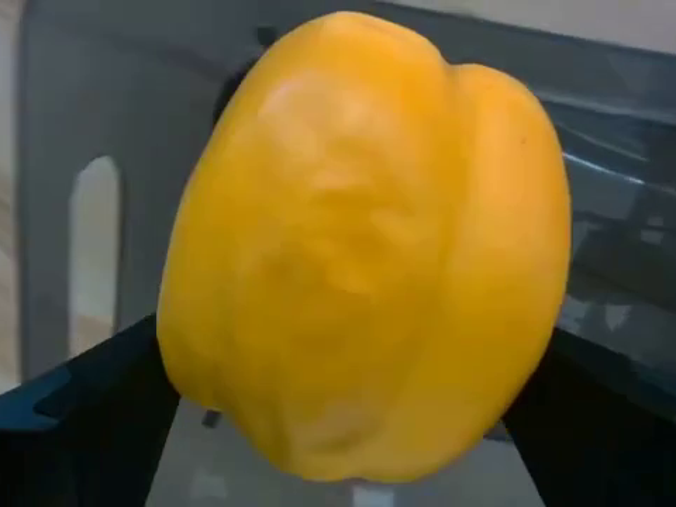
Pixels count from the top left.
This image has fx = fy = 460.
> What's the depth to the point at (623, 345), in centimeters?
It's about 16.9 cm away.
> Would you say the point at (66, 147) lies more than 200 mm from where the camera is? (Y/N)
N
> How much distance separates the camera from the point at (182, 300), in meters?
0.078 m.
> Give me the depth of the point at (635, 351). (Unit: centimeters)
It's roughly 16.9 cm from the lens.
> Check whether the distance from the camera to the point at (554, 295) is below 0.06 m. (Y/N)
N
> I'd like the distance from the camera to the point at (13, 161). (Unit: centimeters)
The camera is 15.2 cm from the point at (13, 161).
